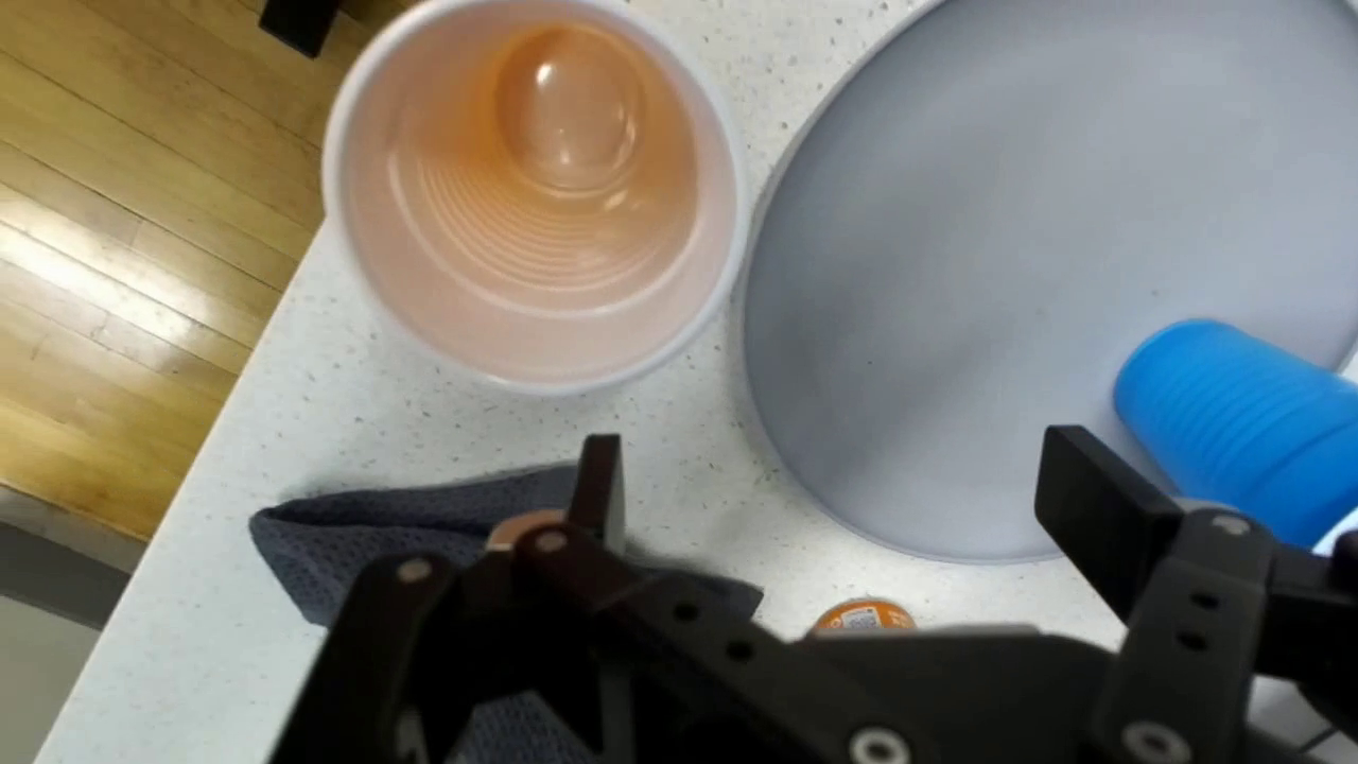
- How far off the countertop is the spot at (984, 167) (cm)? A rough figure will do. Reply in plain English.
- The spot at (984, 167) is 0 centimetres above the countertop.
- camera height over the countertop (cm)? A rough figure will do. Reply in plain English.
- The lens's height over the countertop is 29 centimetres.
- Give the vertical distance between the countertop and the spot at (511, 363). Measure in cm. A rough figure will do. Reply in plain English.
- Measured up from the countertop, the spot at (511, 363) is at 11 centimetres.
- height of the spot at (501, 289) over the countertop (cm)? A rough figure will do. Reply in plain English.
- Relative to the countertop, the height of the spot at (501, 289) is 8 centimetres.
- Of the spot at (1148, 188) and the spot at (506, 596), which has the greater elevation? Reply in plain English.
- Of the spot at (1148, 188) and the spot at (506, 596), the spot at (506, 596) is higher.
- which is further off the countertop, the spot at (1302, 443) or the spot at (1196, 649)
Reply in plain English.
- Of the spot at (1302, 443) and the spot at (1196, 649), the spot at (1196, 649) is higher.
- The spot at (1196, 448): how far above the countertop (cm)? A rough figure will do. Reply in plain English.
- Relative to the countertop, the height of the spot at (1196, 448) is 6 centimetres.
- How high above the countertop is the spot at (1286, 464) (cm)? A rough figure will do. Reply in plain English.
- Relative to the countertop, the height of the spot at (1286, 464) is 9 centimetres.
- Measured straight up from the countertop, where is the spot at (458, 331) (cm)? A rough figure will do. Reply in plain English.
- The spot at (458, 331) is 11 centimetres above the countertop.
